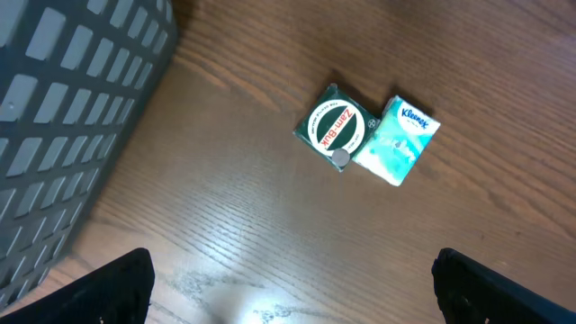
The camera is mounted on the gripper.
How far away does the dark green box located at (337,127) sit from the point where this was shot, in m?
0.285 m
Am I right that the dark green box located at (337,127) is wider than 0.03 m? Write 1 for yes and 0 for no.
1
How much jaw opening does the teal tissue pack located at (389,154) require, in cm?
4.8 cm
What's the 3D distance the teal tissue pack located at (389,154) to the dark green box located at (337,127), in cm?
5.6 cm
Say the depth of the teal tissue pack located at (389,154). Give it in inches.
11.0 in
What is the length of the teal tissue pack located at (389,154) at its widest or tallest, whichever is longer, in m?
0.074 m
